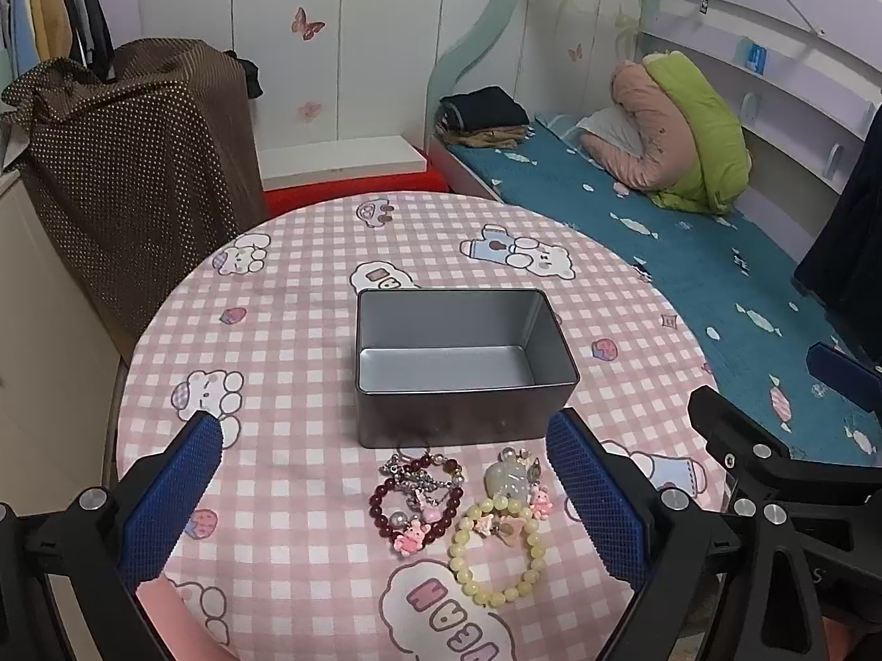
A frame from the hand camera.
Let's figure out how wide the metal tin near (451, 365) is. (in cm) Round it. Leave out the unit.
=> 12
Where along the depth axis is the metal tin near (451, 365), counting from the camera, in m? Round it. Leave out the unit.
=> 0.34
